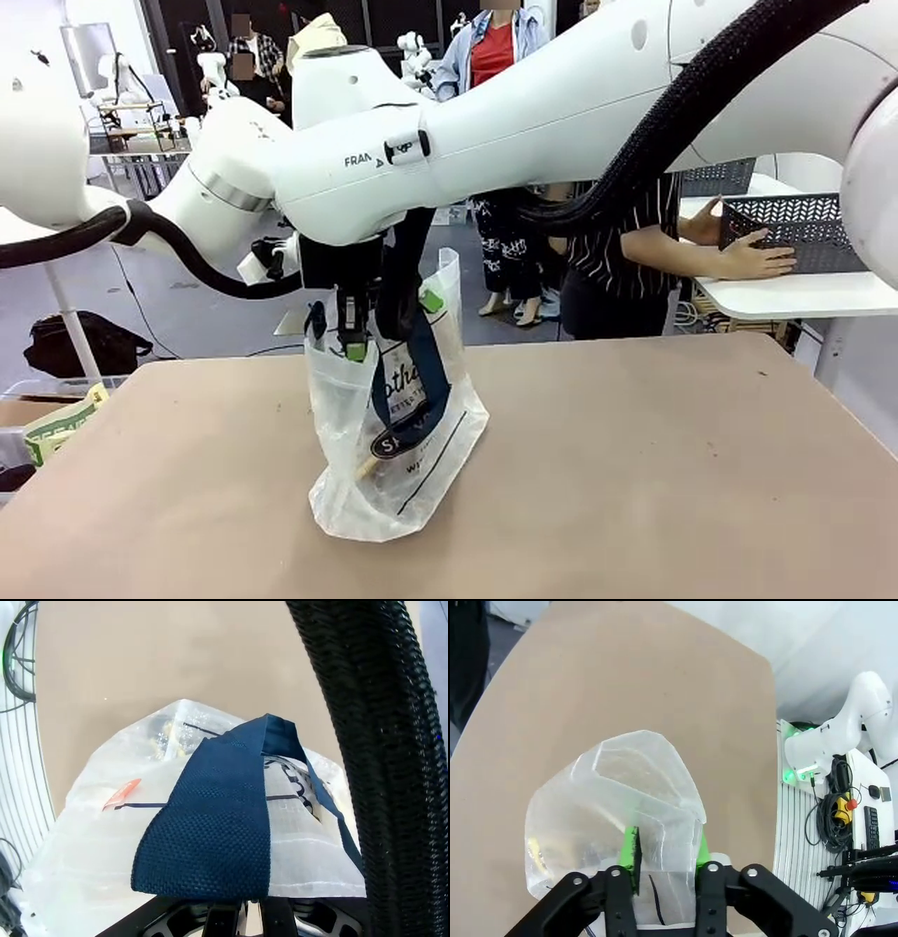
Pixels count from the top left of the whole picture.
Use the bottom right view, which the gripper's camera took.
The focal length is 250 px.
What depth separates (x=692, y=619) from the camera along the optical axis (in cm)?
56.9

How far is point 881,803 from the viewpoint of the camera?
0.917 metres

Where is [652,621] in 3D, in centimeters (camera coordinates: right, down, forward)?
(-6.0, -36.7, 50.2)

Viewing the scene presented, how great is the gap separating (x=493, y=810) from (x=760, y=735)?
530mm

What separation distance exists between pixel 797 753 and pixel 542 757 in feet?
2.319

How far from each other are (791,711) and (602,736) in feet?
5.272

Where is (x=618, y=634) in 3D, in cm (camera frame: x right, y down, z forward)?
(-12.4, -30.1, 45.0)

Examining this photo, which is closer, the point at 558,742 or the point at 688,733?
the point at 558,742

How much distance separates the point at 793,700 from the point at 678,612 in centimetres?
123.4

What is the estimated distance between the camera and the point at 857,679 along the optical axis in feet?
1.753

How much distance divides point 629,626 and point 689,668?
163 mm

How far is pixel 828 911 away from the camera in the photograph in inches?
28.91

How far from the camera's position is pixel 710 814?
1.399 feet

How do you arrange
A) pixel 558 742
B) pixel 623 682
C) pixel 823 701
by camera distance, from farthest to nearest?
pixel 823 701 → pixel 623 682 → pixel 558 742

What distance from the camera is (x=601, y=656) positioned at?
41.7 centimetres

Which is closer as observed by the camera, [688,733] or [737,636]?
[688,733]

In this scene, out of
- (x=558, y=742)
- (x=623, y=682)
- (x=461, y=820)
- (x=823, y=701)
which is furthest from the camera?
(x=823, y=701)

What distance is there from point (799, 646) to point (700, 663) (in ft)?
3.018

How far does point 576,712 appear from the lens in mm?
369

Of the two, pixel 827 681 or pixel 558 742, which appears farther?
pixel 827 681

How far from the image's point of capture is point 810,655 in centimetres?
112.5

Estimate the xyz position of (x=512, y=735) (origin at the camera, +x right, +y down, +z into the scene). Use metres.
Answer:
(-0.245, -0.067, 0.314)

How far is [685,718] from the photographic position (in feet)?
1.514
